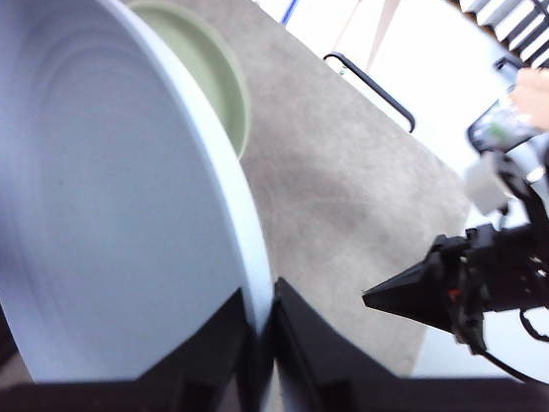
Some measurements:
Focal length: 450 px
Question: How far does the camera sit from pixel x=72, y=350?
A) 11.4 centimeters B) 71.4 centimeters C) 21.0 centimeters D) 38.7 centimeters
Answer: C) 21.0 centimeters

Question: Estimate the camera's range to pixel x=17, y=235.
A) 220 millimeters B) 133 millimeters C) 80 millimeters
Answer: A) 220 millimeters

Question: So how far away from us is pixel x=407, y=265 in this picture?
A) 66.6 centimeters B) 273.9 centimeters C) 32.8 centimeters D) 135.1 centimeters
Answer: A) 66.6 centimeters

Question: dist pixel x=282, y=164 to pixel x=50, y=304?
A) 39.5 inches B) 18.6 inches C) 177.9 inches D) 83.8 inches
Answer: B) 18.6 inches

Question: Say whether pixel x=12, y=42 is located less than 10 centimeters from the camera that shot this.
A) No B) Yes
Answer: A) No

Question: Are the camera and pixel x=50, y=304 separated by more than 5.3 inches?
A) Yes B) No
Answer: A) Yes

